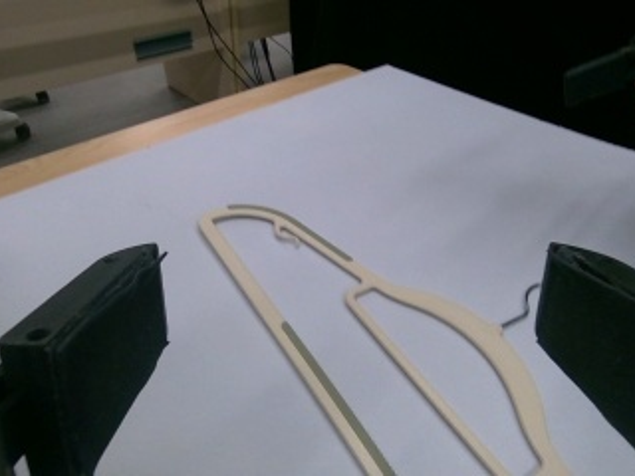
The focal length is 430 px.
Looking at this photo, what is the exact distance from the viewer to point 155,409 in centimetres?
23.5

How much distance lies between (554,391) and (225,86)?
67.47 inches

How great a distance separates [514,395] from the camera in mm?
249

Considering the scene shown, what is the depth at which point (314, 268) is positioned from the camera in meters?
0.325

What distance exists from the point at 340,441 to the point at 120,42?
1476 millimetres

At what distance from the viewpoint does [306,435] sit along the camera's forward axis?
0.751 feet

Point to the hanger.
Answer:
(391, 350)

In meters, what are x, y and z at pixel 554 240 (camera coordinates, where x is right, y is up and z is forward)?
(0.196, -0.002, 0.361)

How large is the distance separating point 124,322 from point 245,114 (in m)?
0.474

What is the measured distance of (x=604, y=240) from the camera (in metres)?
0.363

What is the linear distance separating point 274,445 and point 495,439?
0.118 metres

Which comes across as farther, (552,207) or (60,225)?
(552,207)

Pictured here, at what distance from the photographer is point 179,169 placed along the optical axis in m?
0.421

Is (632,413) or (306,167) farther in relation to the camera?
(306,167)

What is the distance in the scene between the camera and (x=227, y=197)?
1.282 feet

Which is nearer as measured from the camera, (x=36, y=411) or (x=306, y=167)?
(x=36, y=411)

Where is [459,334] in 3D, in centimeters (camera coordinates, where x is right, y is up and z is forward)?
(9.3, -6.3, 28.5)

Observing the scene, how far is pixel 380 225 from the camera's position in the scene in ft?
1.206
